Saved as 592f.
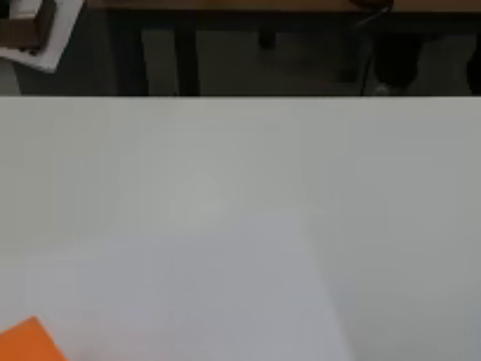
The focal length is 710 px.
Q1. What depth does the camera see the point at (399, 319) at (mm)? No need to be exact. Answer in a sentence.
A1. From the lens, the point at (399, 319) is about 518 millimetres away.

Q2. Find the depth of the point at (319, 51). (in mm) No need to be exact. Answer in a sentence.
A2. Looking through the camera, the point at (319, 51) is about 2375 millimetres away.

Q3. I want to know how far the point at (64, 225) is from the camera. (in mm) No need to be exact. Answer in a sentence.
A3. From where the picture was taken, the point at (64, 225) is about 602 millimetres away.

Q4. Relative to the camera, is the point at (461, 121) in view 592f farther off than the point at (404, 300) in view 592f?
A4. yes

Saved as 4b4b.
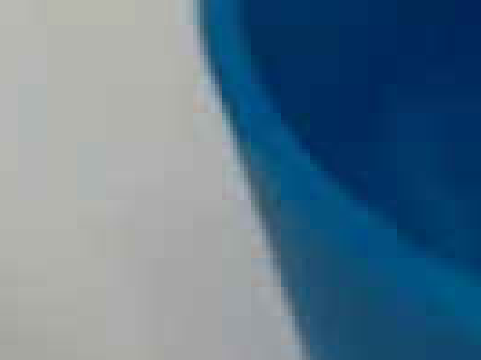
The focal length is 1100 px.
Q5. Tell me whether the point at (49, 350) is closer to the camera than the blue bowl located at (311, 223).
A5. no

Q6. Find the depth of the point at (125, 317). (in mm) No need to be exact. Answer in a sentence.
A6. From the viewpoint of this photo, the point at (125, 317) is 254 millimetres away.

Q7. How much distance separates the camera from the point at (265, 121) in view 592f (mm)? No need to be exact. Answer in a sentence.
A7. From the lens, the point at (265, 121) in view 592f is about 704 millimetres away.

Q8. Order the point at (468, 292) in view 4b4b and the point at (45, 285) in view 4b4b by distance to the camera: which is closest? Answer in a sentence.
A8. Of the point at (468, 292) in view 4b4b and the point at (45, 285) in view 4b4b, the shallower in depth is the point at (468, 292) in view 4b4b.

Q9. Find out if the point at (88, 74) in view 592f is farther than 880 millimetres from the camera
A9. yes

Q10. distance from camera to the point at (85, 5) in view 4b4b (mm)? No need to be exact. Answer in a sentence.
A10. The image puts the point at (85, 5) in view 4b4b at a depth of 325 millimetres.

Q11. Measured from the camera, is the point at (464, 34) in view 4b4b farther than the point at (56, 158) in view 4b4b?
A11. no

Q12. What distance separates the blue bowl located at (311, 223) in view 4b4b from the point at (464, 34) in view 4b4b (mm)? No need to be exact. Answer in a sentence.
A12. The 3D distance between the blue bowl located at (311, 223) in view 4b4b and the point at (464, 34) in view 4b4b comes to 109 millimetres.

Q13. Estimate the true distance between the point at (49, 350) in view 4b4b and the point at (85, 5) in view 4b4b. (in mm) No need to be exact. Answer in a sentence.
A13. The real-world distance between the point at (49, 350) in view 4b4b and the point at (85, 5) in view 4b4b is approximately 117 millimetres.

